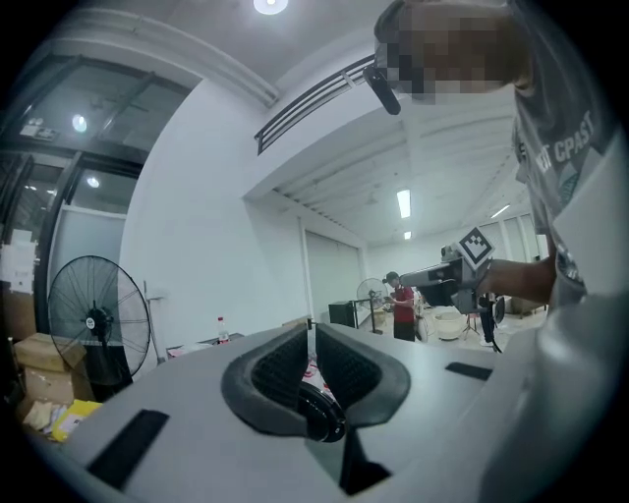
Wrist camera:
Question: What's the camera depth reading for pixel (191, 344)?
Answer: About 93cm

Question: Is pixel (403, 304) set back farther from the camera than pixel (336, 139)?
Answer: Yes

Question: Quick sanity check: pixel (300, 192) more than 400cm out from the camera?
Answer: No

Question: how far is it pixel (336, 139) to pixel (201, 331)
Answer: About 205cm

